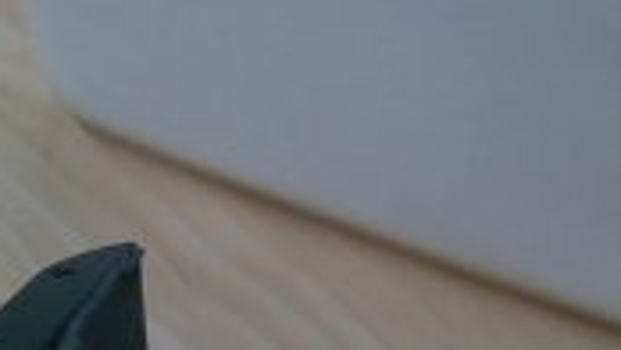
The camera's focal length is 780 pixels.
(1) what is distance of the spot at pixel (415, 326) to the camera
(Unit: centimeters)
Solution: Approximately 23.7 centimeters.
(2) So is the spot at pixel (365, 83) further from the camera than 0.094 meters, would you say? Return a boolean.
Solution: True
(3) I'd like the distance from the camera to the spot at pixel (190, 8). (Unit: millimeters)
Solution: Maybe 218 millimeters.
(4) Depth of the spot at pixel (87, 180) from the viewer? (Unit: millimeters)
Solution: About 267 millimeters.
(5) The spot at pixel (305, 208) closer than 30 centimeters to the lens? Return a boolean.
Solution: True
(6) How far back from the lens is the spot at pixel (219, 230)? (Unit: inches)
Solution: Around 10.1 inches.
